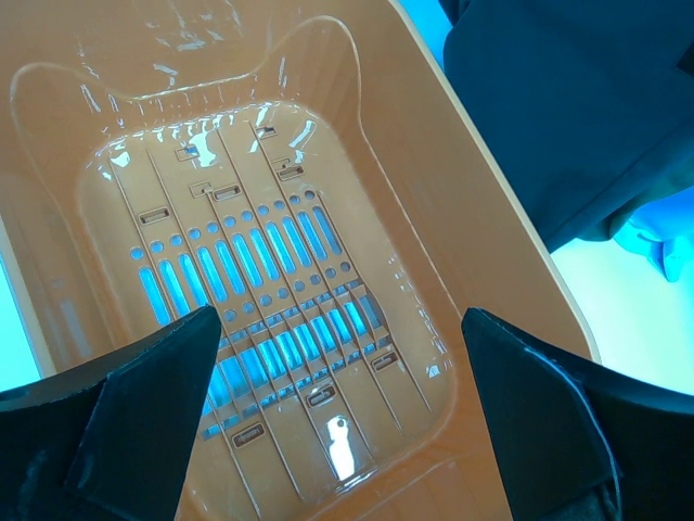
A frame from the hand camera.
What is the depth value of the spot at <68, 449> (inches)? Answer in JSON.
Answer:
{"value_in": 2.7}
What is the depth value of the spot at <374, 27> (inches)? Answer in JSON.
Answer:
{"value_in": 12.4}
What is the depth value of the basket seen at <455, 217> (inches)? Answer in JSON.
Answer:
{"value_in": 12.5}
What is the depth value of the spot at <401, 279> (inches)? Answer in JSON.
Answer:
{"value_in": 15.5}
